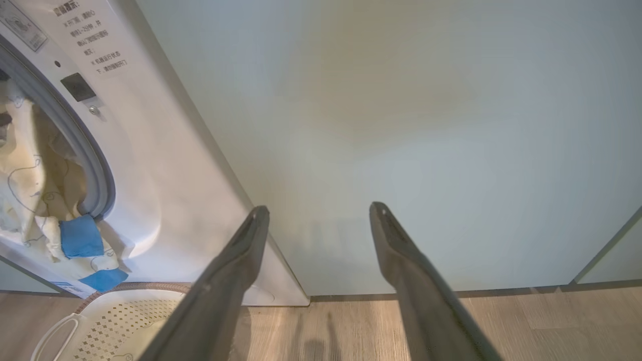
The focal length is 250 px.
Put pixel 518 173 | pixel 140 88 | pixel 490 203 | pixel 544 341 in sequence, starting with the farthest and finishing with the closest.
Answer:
pixel 544 341
pixel 490 203
pixel 518 173
pixel 140 88

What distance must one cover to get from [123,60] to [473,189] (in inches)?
12.49

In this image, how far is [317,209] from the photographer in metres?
0.272

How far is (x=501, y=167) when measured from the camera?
8.58 inches

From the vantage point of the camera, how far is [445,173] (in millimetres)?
227

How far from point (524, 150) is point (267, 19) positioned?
22.7 centimetres

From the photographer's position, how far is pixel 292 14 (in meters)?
0.147

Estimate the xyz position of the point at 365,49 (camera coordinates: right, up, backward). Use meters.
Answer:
(0.029, 0.087, -0.158)

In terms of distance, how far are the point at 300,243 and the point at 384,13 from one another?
26.3 cm

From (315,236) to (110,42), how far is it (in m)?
0.265

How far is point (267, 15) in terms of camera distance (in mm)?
148

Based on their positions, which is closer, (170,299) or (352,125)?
(352,125)

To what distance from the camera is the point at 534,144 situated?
200 millimetres

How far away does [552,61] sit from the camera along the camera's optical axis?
0.155 m

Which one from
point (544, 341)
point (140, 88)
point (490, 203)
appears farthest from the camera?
point (544, 341)

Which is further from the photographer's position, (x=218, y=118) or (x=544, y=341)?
(x=544, y=341)

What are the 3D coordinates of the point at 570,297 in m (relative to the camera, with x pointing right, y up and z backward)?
(0.449, -0.209, -0.418)

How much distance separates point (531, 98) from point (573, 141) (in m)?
0.067

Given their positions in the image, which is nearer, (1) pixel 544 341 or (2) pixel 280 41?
(2) pixel 280 41

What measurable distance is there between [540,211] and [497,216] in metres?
0.043

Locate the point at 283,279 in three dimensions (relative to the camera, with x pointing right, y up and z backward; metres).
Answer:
(-0.062, -0.160, -0.400)

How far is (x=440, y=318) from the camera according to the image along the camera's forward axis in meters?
0.061

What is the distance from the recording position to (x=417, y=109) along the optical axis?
0.185 m
